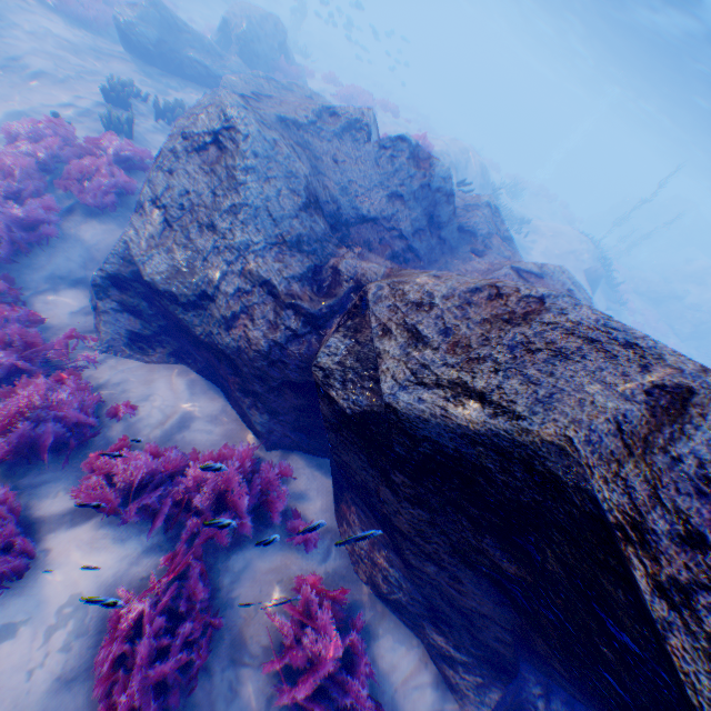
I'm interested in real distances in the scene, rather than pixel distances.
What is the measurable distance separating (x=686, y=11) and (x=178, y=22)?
75.6 ft

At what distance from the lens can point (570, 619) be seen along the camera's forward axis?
237 centimetres

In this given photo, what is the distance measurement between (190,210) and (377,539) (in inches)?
216

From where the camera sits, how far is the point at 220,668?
3.47 m

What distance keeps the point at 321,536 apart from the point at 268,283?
344cm

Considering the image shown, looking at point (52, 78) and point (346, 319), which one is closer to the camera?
point (346, 319)

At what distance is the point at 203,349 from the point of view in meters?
5.61

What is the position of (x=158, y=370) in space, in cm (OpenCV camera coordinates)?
(-326, 25, 588)

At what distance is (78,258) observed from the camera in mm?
6828

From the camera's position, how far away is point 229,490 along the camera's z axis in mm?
4398

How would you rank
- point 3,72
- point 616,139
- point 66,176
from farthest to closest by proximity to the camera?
point 616,139
point 3,72
point 66,176

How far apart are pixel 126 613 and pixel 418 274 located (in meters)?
4.31

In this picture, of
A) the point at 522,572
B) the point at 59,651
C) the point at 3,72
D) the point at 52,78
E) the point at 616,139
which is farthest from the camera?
the point at 616,139

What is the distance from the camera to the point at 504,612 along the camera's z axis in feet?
10.6

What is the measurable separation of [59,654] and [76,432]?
92.6 inches

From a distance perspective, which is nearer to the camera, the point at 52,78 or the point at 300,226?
the point at 300,226

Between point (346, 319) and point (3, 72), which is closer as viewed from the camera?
point (346, 319)

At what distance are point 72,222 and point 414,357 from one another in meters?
7.86

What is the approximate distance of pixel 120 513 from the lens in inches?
158

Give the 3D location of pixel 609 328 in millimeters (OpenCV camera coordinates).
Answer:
(1678, -180, 2350)

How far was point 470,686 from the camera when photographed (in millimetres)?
3967

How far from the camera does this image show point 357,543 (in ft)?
15.0

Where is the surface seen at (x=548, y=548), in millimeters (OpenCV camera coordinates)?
(1262, 1262, 2328)
